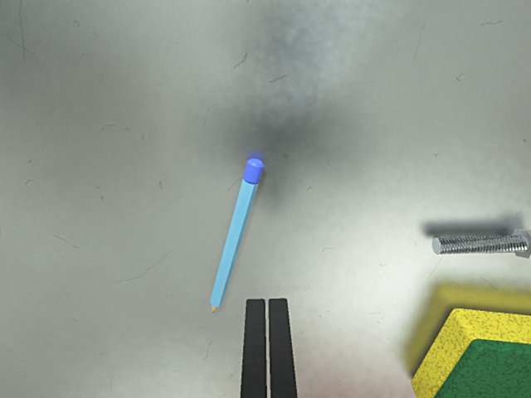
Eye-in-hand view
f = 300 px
Operator: The gripper needs to line up with the bolt; what side-to-side move does that take, in inches?
Robot: 3.9 inches to the right
Operator: Does the robot need to move its hand up or down, as its camera sees things, to point at the pencil?
Robot: Up
Operator: In this wrist-cam shot, is the pencil right of the fingers?
Robot: No
Operator: do i go right to grab the spot at pixel <513, 195>?
Robot: Yes
